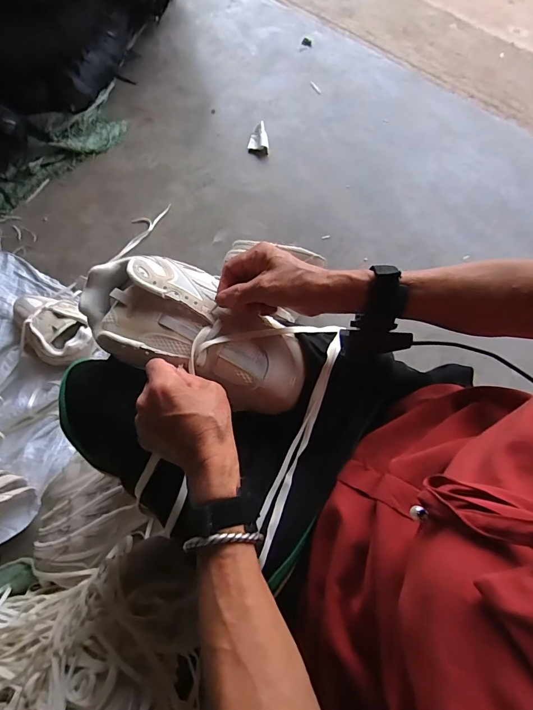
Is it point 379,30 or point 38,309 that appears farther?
point 379,30

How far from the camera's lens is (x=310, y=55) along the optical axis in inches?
59.46

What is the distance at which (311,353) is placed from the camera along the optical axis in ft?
1.470

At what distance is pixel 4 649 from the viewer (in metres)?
0.693

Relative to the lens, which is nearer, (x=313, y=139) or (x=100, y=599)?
(x=100, y=599)

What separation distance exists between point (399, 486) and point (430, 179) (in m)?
1.242

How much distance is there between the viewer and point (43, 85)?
3.909 feet

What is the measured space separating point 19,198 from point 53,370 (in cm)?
61.0

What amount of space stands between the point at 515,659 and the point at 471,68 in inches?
74.88

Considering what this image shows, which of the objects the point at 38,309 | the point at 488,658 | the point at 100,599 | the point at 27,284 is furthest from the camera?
the point at 27,284

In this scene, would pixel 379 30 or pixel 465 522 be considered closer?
pixel 465 522

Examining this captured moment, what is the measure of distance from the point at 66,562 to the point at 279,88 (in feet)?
5.417

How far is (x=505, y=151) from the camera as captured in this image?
129.1 centimetres

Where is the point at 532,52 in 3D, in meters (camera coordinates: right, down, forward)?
(1.046, -1.191, 1.512)

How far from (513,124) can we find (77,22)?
1.475 metres

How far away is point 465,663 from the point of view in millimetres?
184

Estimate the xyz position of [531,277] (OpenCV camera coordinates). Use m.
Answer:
(0.241, -0.070, 0.350)

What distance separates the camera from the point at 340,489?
369 millimetres

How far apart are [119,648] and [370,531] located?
0.394m

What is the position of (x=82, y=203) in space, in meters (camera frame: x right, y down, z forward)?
(-0.588, -0.484, 1.226)

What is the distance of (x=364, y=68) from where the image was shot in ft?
4.800

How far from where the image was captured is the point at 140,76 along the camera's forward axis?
1433 millimetres

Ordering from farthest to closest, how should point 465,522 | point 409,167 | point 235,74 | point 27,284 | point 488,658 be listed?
point 235,74
point 409,167
point 27,284
point 465,522
point 488,658
